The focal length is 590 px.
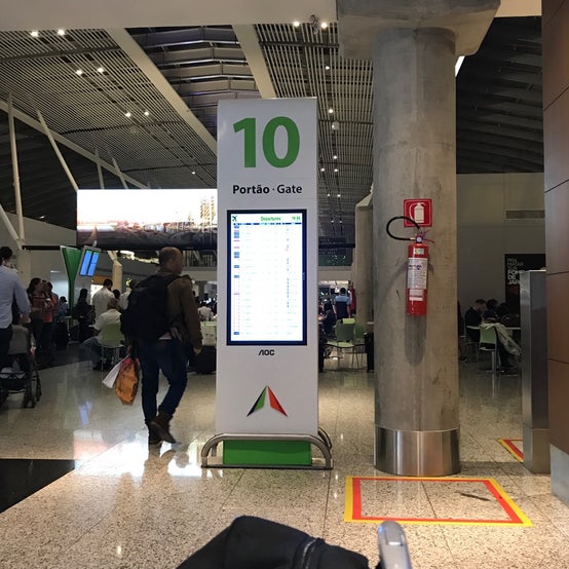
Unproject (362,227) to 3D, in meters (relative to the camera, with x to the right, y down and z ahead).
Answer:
(2.21, -1.62, 16.86)

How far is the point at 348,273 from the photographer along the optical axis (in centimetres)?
3085

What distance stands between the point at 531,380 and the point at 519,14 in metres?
3.49

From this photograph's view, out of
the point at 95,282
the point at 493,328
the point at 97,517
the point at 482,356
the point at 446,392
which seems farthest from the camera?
the point at 95,282

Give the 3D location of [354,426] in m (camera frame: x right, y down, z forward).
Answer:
(0.65, 1.30, 5.46)

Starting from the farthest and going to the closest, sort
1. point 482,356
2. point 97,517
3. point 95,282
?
point 95,282
point 482,356
point 97,517

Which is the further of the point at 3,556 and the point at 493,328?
the point at 493,328

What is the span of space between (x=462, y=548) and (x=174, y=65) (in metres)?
10.1

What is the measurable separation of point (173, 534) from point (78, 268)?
44.5 feet

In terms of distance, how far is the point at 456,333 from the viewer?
161 inches

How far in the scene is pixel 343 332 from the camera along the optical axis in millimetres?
12071

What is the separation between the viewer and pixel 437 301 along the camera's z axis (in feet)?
13.2

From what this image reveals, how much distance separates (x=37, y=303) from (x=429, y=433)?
24.3 feet

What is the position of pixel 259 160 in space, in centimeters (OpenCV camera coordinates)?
(-17, -86, 411)

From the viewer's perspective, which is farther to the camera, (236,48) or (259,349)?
(236,48)

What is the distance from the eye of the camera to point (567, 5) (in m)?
3.18

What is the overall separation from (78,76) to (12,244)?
9038mm

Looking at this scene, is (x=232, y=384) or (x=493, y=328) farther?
(x=493, y=328)

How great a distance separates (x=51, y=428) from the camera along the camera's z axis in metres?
5.36

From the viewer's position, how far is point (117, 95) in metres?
12.3

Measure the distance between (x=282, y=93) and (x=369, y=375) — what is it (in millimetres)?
5910

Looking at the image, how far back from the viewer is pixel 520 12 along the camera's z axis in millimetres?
5404

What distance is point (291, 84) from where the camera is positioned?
1131 cm
